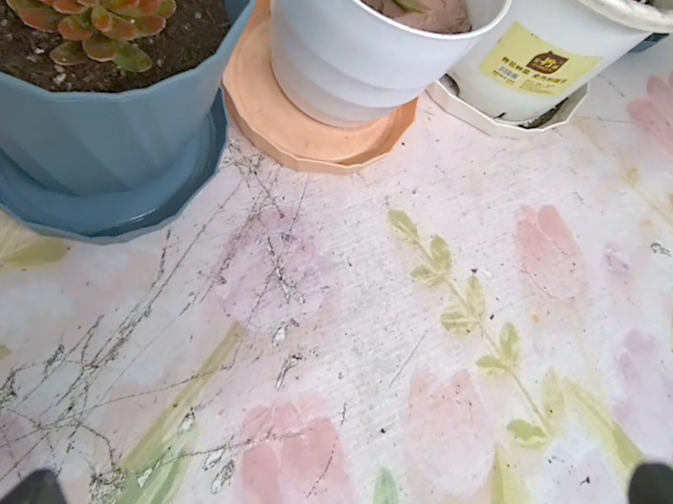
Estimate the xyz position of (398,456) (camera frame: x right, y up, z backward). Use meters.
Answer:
(0.034, -0.102, -0.336)

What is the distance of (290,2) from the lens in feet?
0.971

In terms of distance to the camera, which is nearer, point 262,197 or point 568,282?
point 262,197

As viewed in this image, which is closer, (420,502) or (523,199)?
(420,502)

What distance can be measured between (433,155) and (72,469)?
27.1 cm

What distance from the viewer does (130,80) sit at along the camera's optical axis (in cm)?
25.2

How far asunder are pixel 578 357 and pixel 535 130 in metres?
0.152

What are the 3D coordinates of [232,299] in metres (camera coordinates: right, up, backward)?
(-0.057, -0.023, -0.331)

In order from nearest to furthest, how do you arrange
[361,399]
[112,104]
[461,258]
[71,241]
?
[112,104] → [71,241] → [361,399] → [461,258]

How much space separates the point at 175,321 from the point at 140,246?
1.71 inches

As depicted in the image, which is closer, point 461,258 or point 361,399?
point 361,399

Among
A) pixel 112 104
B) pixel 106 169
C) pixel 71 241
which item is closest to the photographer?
pixel 112 104

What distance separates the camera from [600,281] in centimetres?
41.8

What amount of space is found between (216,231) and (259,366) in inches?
2.95

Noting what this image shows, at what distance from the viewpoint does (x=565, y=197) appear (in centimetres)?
43.1

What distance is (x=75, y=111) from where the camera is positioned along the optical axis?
209 millimetres

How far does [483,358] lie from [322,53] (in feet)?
0.651

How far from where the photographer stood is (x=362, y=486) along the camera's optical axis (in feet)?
1.069

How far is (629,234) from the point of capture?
44.0 cm

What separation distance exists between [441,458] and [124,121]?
0.240m

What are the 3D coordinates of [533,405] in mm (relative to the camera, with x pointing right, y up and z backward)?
(121, -85, -372)

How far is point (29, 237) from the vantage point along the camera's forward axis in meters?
0.307

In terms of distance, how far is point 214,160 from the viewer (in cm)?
33.5
